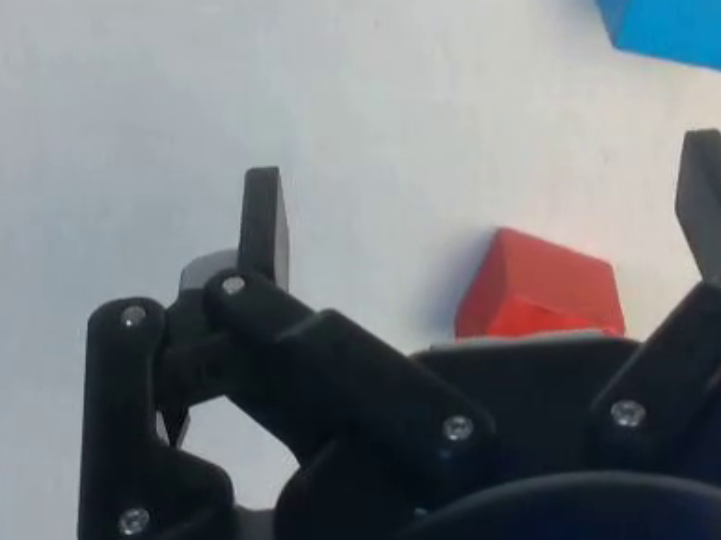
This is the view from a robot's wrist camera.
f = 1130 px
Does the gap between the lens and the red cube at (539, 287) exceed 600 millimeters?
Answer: No
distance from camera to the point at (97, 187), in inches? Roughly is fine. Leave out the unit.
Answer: 18
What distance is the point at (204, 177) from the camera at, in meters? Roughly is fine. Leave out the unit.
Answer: 0.46
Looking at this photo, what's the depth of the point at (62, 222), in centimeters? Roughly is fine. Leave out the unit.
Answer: 47
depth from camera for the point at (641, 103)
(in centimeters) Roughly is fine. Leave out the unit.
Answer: 43
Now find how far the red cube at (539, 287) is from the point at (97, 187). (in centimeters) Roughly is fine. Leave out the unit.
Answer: 18
